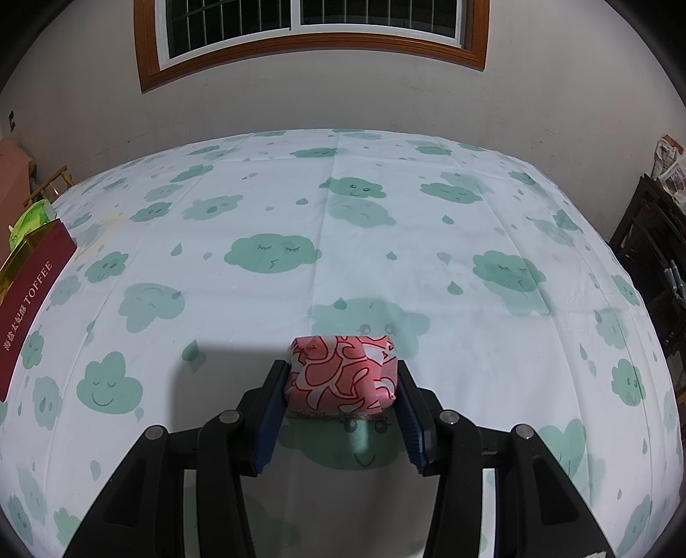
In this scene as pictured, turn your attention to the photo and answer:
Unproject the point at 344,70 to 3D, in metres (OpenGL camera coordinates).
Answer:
(0.023, 0.876, -0.741)

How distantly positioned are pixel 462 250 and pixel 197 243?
0.710 feet

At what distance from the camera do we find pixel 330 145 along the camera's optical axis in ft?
1.118

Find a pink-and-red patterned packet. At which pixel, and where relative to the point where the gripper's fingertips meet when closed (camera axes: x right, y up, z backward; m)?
[341,373], offset (0.000, 0.007, 0.030)

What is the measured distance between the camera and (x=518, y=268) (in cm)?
17.9

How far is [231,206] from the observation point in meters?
0.231

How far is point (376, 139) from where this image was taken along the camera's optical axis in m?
0.367

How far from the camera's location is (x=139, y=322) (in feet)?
0.474

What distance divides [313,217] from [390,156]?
18.4 cm

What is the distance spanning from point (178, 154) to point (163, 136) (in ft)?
3.018

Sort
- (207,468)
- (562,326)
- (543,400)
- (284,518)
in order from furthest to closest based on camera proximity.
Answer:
(562,326)
(543,400)
(284,518)
(207,468)

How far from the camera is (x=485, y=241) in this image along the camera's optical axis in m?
0.199

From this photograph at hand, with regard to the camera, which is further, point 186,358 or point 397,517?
point 186,358

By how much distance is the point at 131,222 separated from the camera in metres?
0.229

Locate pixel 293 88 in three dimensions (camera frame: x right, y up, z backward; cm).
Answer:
(-17.7, 83.3, -79.9)

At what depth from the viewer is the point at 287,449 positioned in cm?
10.3

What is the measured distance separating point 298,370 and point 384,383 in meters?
0.035

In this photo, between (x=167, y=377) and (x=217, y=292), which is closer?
(x=167, y=377)
